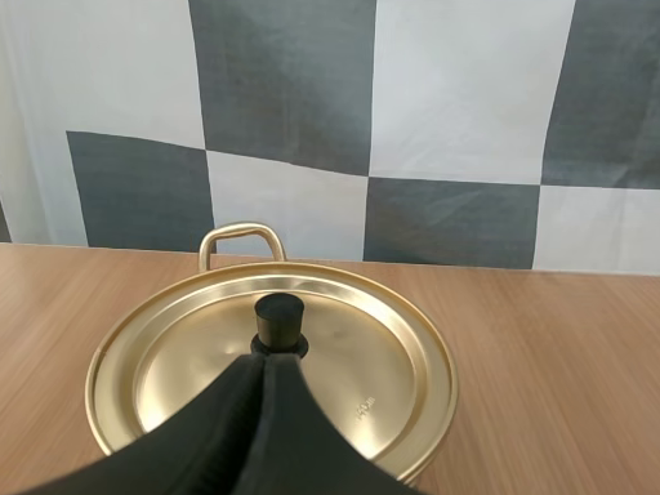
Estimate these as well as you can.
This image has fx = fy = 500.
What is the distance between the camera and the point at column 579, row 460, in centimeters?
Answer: Somewhere near 28.0 centimeters.
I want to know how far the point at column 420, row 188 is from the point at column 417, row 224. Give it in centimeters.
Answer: About 3.4 centimeters, straight-line.
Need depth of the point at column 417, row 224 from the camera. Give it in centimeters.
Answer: The depth is 46.5 centimeters.
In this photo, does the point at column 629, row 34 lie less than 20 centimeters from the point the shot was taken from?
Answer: no
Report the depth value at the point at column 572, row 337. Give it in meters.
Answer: The depth is 0.378 meters.
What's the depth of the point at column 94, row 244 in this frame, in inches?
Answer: The depth is 22.3 inches.
